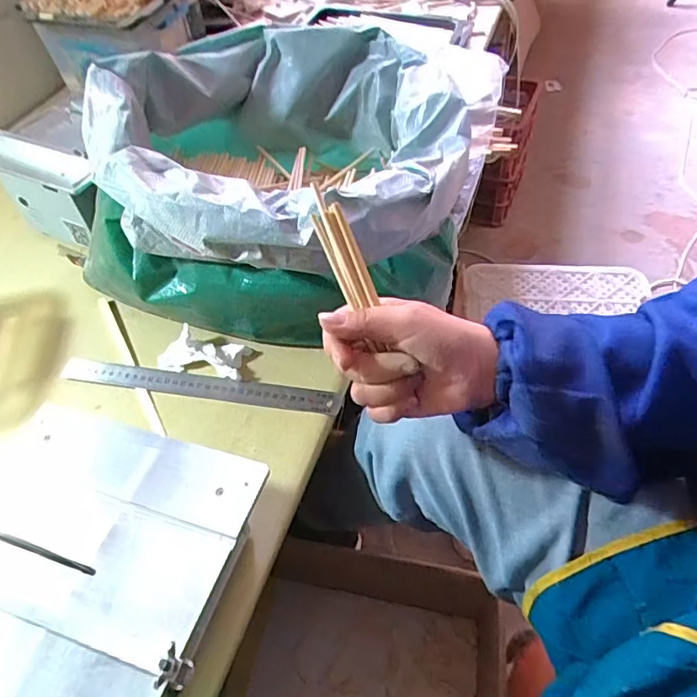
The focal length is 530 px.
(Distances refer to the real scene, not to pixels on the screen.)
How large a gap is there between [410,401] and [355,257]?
0.363 feet

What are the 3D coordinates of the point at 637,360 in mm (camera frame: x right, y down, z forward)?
(192, 8, 352)

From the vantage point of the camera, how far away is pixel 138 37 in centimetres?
90.7

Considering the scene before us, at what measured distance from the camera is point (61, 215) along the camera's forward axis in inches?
27.59

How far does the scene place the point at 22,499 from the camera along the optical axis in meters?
0.42

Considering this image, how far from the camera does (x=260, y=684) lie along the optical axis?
70.7 centimetres

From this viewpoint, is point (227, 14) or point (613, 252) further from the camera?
point (613, 252)

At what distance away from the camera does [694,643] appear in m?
0.35

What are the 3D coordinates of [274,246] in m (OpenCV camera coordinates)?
(-0.065, -0.089, 0.464)

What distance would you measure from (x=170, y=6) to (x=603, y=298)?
1.03 meters

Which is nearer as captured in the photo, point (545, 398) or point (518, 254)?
point (545, 398)

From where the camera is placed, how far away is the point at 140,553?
394 millimetres

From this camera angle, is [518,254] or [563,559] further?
[518,254]

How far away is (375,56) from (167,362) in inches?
16.58

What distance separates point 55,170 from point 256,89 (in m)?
0.27

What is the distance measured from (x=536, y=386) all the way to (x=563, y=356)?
0.03 meters

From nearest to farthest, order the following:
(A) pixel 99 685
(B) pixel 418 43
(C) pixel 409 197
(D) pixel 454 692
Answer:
(A) pixel 99 685, (C) pixel 409 197, (D) pixel 454 692, (B) pixel 418 43

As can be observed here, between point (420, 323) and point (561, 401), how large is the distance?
10.4cm

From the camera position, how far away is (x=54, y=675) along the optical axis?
341 mm

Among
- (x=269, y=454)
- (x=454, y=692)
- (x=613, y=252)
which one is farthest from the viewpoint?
(x=613, y=252)

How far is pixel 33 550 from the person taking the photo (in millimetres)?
394

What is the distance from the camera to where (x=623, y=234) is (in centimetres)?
163.0

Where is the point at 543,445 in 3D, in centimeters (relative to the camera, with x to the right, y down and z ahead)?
(13.0, 6.5, 35.6)
